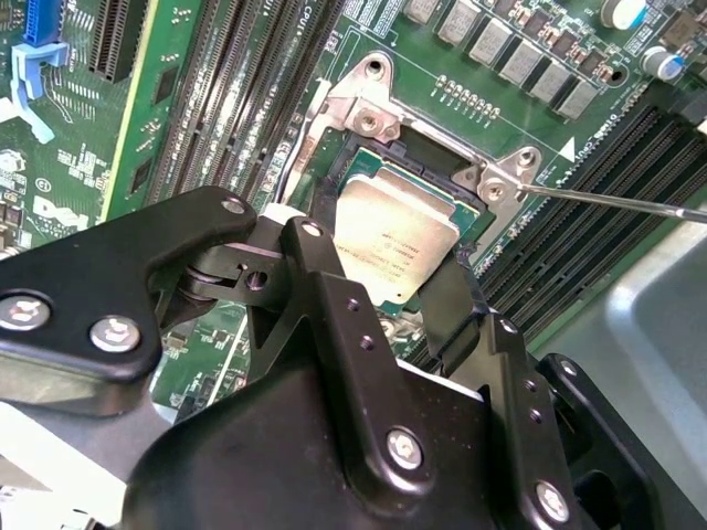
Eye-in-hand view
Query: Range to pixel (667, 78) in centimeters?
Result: ~11.8cm
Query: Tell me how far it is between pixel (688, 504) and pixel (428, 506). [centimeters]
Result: ~6.4cm
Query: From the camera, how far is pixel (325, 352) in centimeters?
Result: ~7.5cm
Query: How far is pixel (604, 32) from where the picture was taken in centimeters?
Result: ~11.8cm
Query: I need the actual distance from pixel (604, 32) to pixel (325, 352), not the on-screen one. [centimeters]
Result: ~11.6cm
